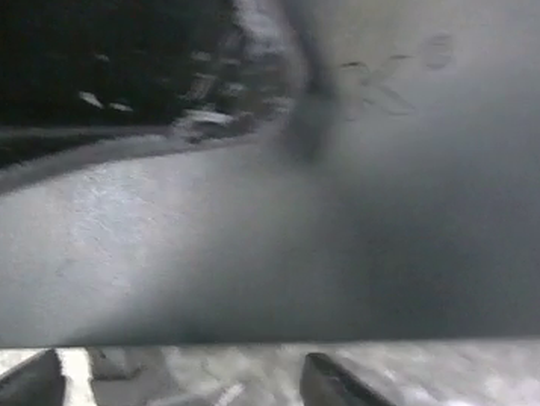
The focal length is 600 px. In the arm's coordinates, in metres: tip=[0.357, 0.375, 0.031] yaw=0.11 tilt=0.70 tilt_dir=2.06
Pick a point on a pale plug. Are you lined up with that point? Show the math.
Pale plug: at (117, 388)
Where the gripper would land if lowered straight down: (196, 352)
Error right in the picture ≈ -0.018 m
Error up in the picture ≈ -0.008 m
Picture right, in the arm's axes = (cos(yaw), sin(yaw)) = (cos(0.11), sin(0.11)) = (0.994, 0.110)
Picture up, in the arm's axes = (-sin(yaw), cos(yaw)) = (-0.110, 0.994)
Move = error right × picture right + error up × picture up = -0.018 × (0.994, 0.110) + (-0.008) × (-0.110, 0.994) = (-0.017, -0.010) m
Goal = tip + move = (0.357, 0.375) + (-0.017, -0.010) = (0.340, 0.365) m
Length of the move = √((-0.017)² + (-0.010)²) = 0.01972 m
Lined up (within 0.02 m)? 0.01972 < 0.02, so yes
